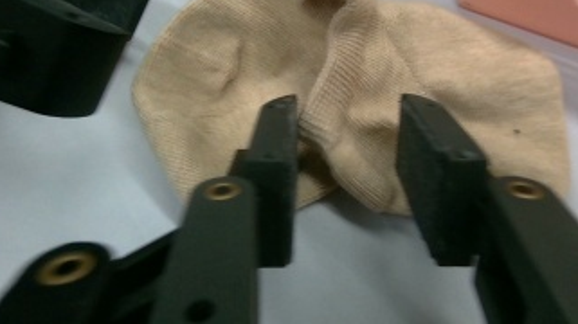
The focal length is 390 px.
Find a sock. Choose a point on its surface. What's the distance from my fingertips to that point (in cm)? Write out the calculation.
Where the fingertips would meet: pixel (348, 137), depth ≈ 11.2 cm
Sock: pixel (346, 135), depth ≈ 9.5 cm
Forward = object depth - fingertip depth = 9.5 - 11.2 = -1.7 cm
Right of the fingertips ≈ -0.2 cm
Down from the fingertips ≈ -0.2 cm
Distance = √(forward² + right² + down²) = √((-1.7)² + (-0.2)² + (-0.2)²) = 1.7 cm
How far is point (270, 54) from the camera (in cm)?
11.4
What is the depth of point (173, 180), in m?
0.099
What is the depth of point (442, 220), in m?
0.070
